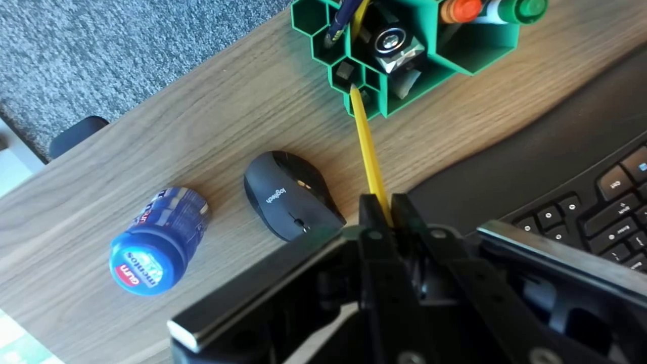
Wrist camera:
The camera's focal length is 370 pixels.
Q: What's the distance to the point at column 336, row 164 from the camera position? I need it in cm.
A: 35.6 cm
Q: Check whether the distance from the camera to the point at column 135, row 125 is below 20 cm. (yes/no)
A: no
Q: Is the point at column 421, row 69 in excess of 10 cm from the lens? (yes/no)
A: yes
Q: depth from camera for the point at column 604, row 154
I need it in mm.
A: 319 mm
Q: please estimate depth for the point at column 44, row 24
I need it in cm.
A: 99.3 cm
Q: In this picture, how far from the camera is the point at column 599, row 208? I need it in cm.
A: 32.7 cm
